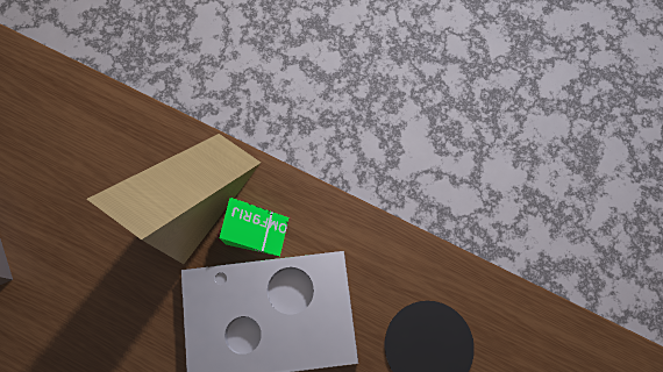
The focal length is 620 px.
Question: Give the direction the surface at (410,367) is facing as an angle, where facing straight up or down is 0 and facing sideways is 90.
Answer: around 0°

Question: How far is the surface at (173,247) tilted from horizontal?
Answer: around 90°

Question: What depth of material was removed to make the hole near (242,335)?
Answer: around 0.7 in

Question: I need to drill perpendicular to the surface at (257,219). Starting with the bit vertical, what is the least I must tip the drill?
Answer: around 37°

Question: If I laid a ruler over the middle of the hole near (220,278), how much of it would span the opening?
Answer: around 0.5 in

